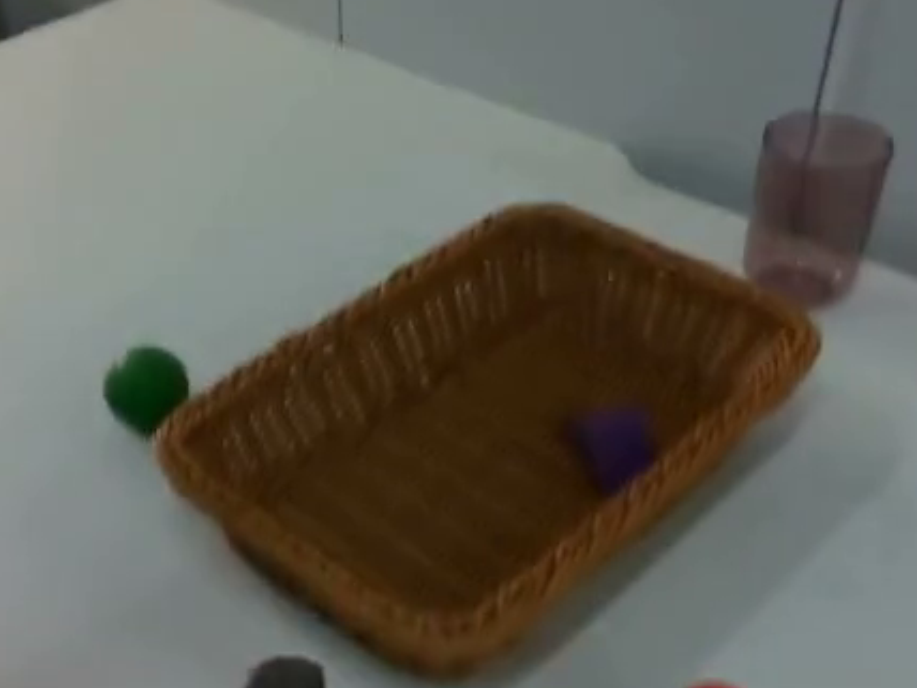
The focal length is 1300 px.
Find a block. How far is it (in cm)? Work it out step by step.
Pixel: (613, 444)
Edges: (582, 459), (652, 436)
Size in pixels = √((652 - 582)² + (459 - 436)²) = 74 px
Physical size ≈ 3.3 cm
Depth = focal length × physical size / size in pixels = 1300 × 3.3 / 74 = 58.0 cm
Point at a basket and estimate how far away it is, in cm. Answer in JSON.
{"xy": [410, 637], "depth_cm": 50.1}
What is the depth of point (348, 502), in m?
0.615
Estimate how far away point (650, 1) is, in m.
0.864
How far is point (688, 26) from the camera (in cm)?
85.5
